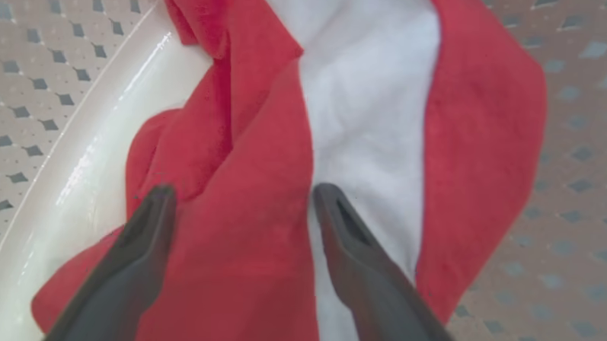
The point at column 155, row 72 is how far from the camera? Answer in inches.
approx. 6.8 in
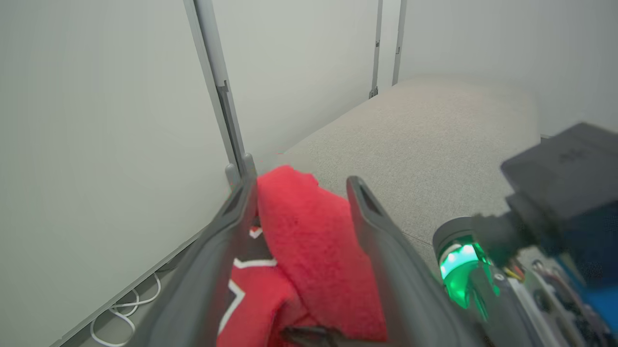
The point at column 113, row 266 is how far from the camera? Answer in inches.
approx. 22.7 in
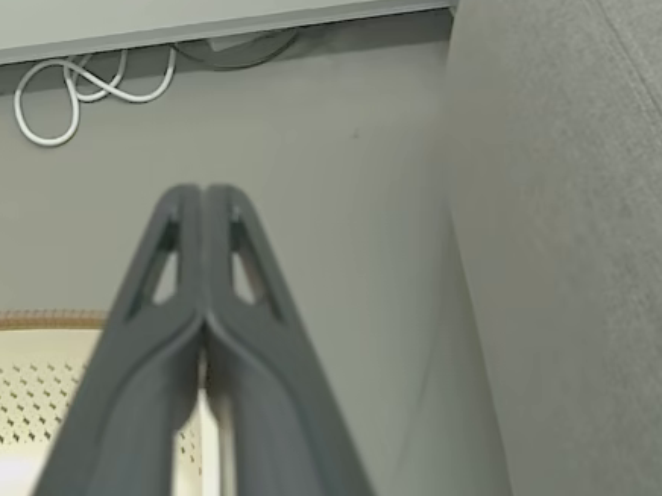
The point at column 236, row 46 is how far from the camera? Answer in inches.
approx. 34.6 in
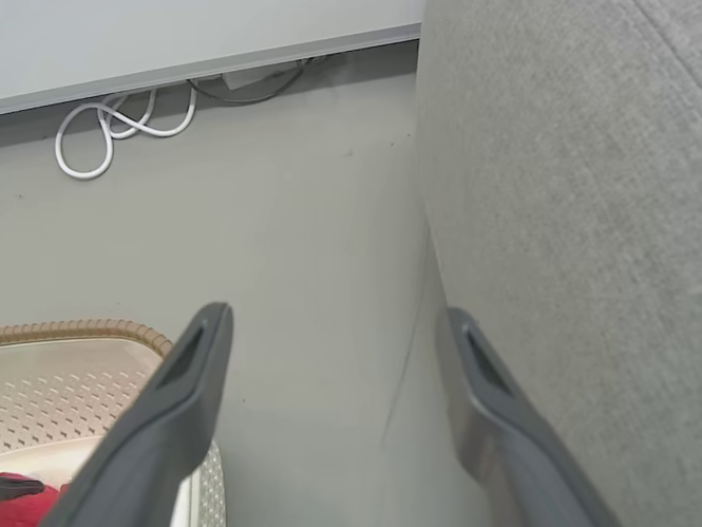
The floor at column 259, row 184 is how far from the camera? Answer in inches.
approx. 24.5 in
